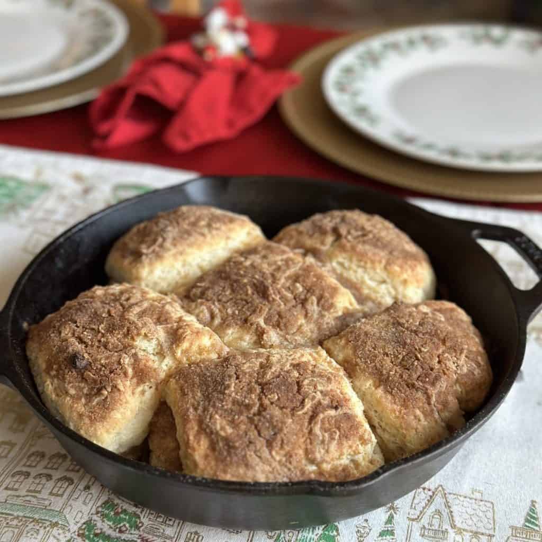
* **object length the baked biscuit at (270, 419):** 9.7 cm
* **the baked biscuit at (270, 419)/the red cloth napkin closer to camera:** the baked biscuit
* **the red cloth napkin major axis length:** 17.4 cm
